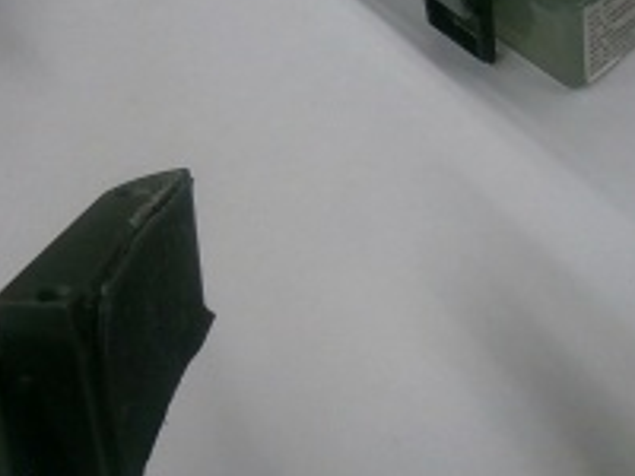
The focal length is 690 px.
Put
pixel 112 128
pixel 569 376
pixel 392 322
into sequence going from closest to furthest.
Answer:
pixel 569 376
pixel 392 322
pixel 112 128

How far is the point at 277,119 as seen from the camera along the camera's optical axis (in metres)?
0.216

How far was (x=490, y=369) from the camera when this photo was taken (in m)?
0.152

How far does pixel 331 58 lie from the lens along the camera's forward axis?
0.221 meters

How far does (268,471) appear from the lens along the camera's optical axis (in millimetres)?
160

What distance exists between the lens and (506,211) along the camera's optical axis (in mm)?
171

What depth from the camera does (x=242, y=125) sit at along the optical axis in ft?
0.723

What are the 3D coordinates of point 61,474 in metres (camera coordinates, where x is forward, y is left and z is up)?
(0.078, 0.028, -0.026)

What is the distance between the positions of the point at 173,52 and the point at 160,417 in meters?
0.187

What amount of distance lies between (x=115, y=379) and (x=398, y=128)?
13.7 cm

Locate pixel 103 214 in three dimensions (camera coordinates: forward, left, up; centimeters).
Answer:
(9.0, 2.7, 0.3)

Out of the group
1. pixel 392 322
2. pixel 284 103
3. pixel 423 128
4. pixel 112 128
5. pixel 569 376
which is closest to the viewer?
pixel 569 376

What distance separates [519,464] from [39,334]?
0.342ft

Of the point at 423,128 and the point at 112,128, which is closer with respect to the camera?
the point at 423,128

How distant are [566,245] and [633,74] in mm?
56

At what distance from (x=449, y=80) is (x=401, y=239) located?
0.054 meters

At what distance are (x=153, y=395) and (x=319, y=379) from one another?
0.083 metres

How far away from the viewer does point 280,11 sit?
243 millimetres

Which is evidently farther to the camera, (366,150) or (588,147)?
(366,150)

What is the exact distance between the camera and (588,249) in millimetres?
158

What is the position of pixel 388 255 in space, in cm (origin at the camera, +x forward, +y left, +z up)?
(17.7, -1.9, -0.4)

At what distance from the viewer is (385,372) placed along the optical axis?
161mm
